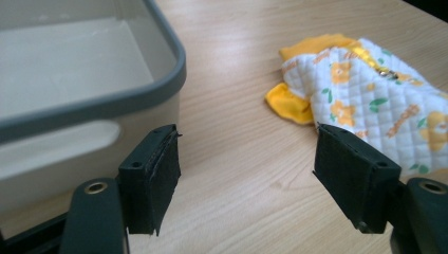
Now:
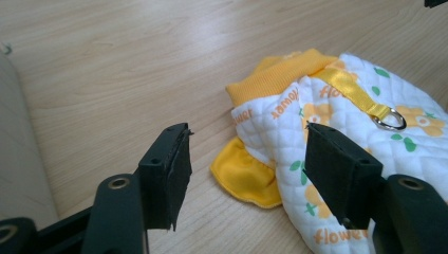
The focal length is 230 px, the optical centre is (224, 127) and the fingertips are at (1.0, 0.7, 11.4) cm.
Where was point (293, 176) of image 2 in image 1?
[323, 97]
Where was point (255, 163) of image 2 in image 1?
[295, 98]
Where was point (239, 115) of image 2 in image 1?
[289, 65]
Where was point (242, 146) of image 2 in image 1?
[286, 88]
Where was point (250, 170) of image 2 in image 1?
[292, 100]
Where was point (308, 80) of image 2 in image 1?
[336, 49]
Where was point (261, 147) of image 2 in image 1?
[301, 87]
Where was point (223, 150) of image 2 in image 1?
[273, 88]
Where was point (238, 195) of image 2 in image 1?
[282, 114]
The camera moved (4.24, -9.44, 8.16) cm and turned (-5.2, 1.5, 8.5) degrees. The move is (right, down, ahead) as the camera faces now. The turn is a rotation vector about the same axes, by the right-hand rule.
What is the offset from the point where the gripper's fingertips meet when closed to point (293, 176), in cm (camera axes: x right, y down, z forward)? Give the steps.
In image 1: (323, 97)
Lens distortion: small
Corrected for the turn = (323, 97) rotated by (5.2, -1.5, -8.5) degrees = (311, 62)
Parallax in y = 62 - 176 = -114 px
Pixels from centre = 62 - 127 = -65 px
Depth = (focal length * move down - pixels from centre * move ahead) / parallax = (230 * (-9.44) - (-65) * 8.16) / (-114) = (-2171.2 - (-530.4)) / (-114) = -1640.8 / (-114) = 14.4 cm
Right of the camera = (x - centre x) * depth / focal length = (293 - 224) * 14.4 / 230 = 4.3 cm
Down from the camera = (y - centre y) * depth / focal length = (176 - 127) * 14.4 / 230 = 3.1 cm
From the fingertips = (right, down, depth) - fingertips = (4.3, 3.1, 14.4) - (1.0, 0.7, 11.4) = (3.3, 2.4, 3.0) cm
Is that point where the fingertips would close? no
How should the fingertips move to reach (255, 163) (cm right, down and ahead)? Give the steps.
In image 1: (295, 98)
Lens distortion: small
Corrected for the turn = (295, 98) rotated by (5.2, -1.5, -8.5) degrees = (283, 67)
Parallax in y = 67 - 163 = -96 px
Pixels from centre = 67 - 127 = -60 px
Depth = (focal length * move down - pixels from centre * move ahead) / parallax = (230 * (-9.44) - (-60) * 8.16) / (-96) = (-2171.2 - (-489.6)) / (-96) = -1681.6 / (-96) = 17.5 cm
Right of the camera = (x - centre x) * depth / focal length = (255 - 224) * 17.5 / 230 = 2.4 cm
Down from the camera = (y - centre y) * depth / focal length = (163 - 127) * 17.5 / 230 = 2.7 cm
From the fingertips = (right, down, depth) - fingertips = (2.4, 2.7, 17.5) - (1.0, 0.7, 11.4) = (1.4, 2.0, 6.1) cm
Is that point where the fingertips would close? no
